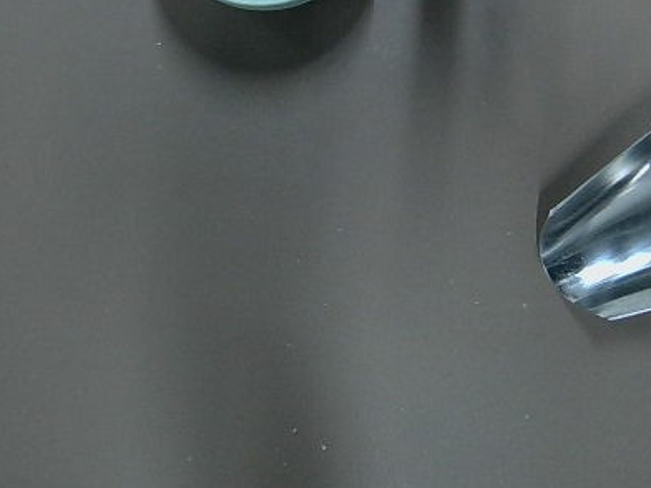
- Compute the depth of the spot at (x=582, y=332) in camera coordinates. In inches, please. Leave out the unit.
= 18
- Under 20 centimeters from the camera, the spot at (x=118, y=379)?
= no
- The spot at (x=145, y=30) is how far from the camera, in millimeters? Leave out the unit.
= 467
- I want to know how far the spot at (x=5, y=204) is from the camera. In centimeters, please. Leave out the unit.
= 47
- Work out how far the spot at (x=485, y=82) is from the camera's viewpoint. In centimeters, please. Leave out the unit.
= 46
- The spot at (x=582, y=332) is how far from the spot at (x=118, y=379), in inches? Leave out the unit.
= 11
